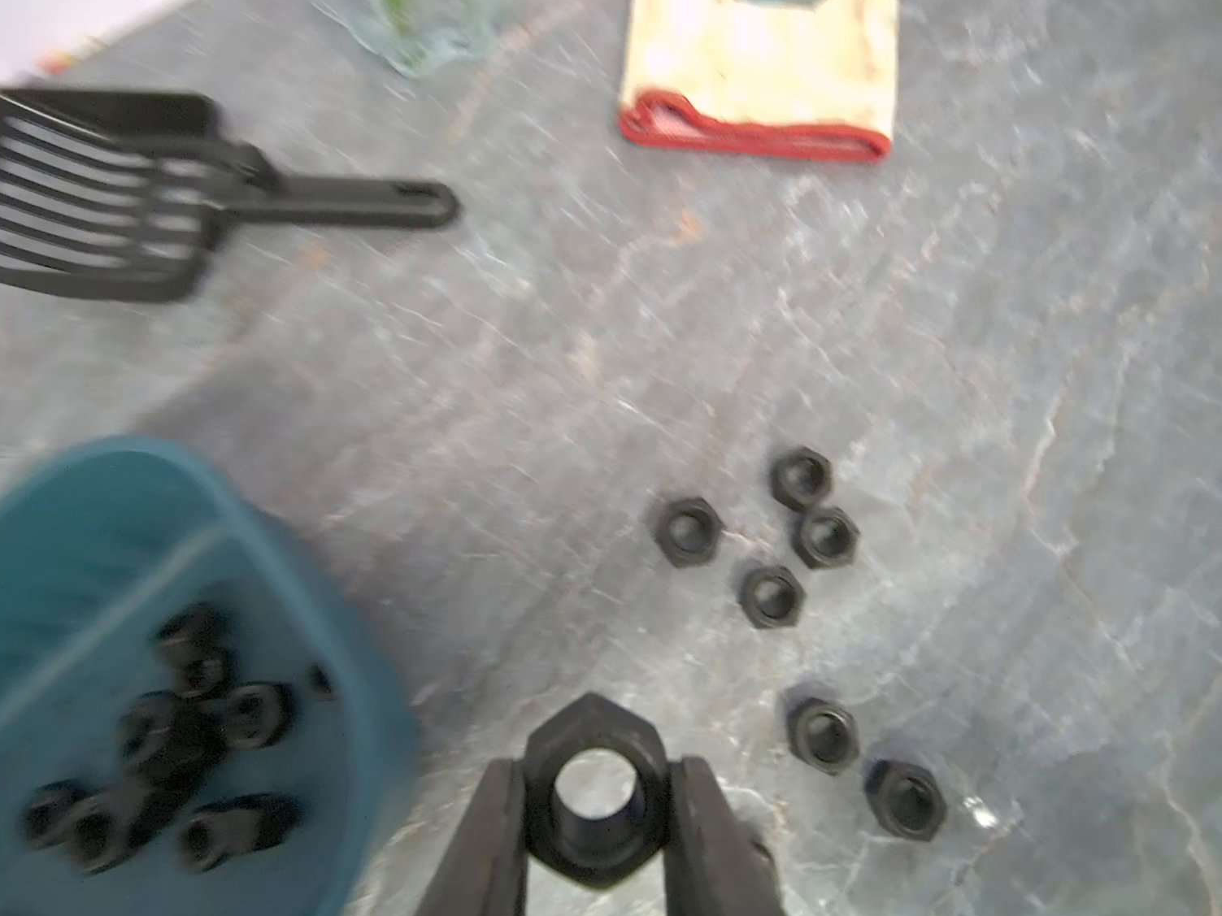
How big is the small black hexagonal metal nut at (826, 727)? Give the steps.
Actual span ~ 2.1 cm
Endpoints: (808, 764), (837, 706)
Apparent span = sqrt((837 - 808)**2 + (764 - 706)**2) = 65 px
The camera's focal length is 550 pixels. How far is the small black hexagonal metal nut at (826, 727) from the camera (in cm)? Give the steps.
Distance from the camera = focal length * actual span / apparent span = 550 * 2.1 / 65 = 17.8 cm
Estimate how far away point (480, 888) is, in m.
0.067
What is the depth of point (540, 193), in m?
0.272
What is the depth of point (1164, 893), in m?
0.180
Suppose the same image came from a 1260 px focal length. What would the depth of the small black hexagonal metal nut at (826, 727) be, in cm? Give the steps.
Distance from the camera = focal length * actual span / apparent span = 1260 * 2.1 / 65 = 40.7 cm
